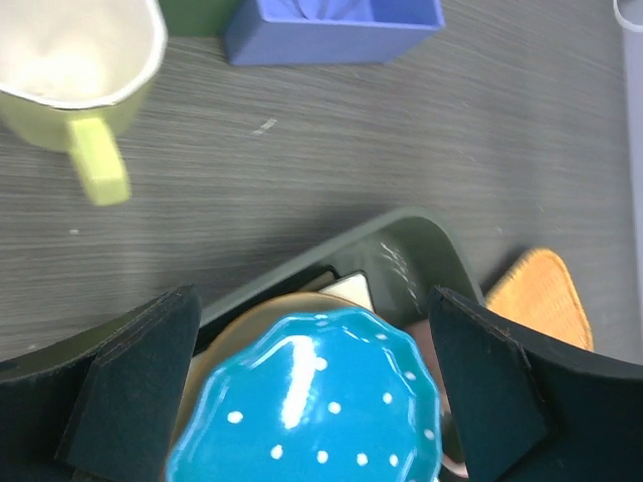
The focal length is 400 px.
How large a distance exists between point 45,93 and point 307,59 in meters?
0.193

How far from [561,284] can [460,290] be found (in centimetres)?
22.9

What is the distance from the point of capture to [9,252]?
0.231 metres

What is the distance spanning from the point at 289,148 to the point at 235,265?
10.8cm

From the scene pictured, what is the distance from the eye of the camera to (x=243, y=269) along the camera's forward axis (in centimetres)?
30.5

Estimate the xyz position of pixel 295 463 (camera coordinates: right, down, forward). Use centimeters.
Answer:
(-1.7, 14.1, 25.0)

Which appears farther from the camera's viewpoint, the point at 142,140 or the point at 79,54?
the point at 142,140

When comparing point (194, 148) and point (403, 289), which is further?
point (403, 289)

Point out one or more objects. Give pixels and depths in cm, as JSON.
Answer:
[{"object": "blue dotted plate", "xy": [311, 401], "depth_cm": 25.7}, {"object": "pale green mug", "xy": [71, 69], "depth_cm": 23.6}]

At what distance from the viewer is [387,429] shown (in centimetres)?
28.6

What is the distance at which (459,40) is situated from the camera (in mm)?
451

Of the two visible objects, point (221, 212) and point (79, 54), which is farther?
point (221, 212)

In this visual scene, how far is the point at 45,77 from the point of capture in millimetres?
236

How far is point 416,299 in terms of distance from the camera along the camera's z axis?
38.6cm

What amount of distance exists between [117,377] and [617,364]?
0.102m

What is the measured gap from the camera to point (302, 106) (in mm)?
340

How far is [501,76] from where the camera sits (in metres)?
0.489

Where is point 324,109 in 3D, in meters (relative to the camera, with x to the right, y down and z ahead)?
(0.001, -0.119, 0.351)
